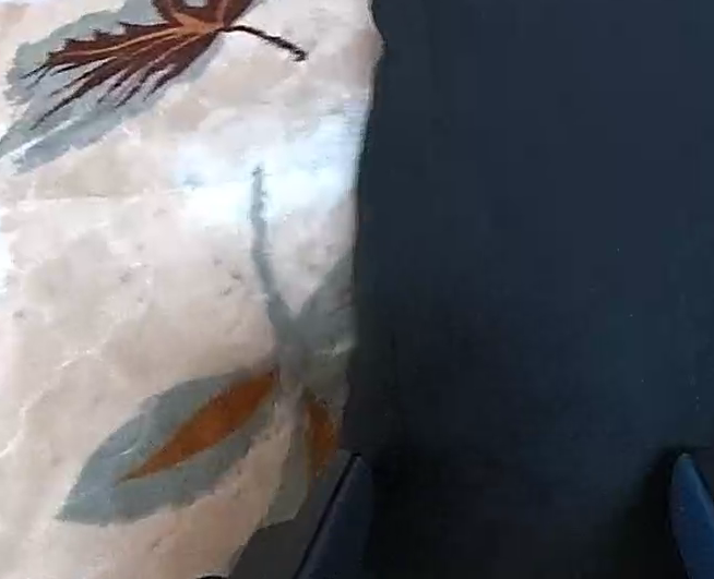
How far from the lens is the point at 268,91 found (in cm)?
22.1

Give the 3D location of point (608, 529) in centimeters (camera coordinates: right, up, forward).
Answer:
(4.5, -4.5, 11.3)

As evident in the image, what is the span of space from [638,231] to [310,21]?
155mm

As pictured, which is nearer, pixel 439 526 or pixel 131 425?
pixel 439 526

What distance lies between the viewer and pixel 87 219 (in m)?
0.21

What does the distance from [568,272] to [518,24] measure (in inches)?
2.89

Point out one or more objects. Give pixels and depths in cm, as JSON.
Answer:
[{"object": "leaf-print blanket", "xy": [40, 232], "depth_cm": 21.4}]

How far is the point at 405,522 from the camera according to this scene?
5.16 inches

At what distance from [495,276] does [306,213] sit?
0.230 ft

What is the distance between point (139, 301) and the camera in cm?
19.1

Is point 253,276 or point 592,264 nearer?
point 592,264

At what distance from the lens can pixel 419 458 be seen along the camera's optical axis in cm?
13.4

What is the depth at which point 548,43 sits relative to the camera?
159mm

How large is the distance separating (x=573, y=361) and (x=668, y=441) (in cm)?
2.5

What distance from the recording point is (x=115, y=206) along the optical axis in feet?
0.69

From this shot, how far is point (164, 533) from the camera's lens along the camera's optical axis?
0.16m

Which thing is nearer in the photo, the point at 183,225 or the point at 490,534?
the point at 490,534

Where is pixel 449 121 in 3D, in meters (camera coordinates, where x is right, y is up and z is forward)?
(0.022, 0.042, 0.165)
